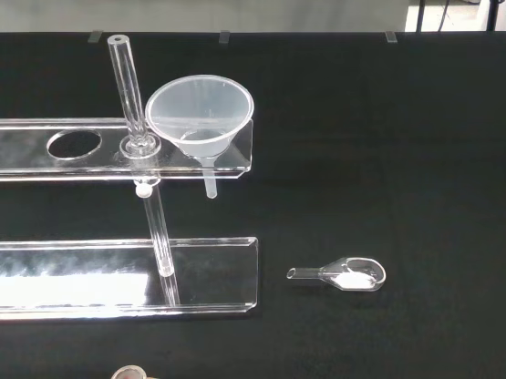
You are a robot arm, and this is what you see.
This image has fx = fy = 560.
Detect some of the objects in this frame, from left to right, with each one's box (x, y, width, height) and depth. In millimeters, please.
1. clear acrylic rack: [0, 35, 258, 285]; 612 mm
2. clear glass tube: [108, 35, 40, 112]; 435 mm
3. clear glass tube: [143, 185, 31, 92]; 534 mm
4. translucent plastic funnel: [146, 75, 107, 123]; 511 mm

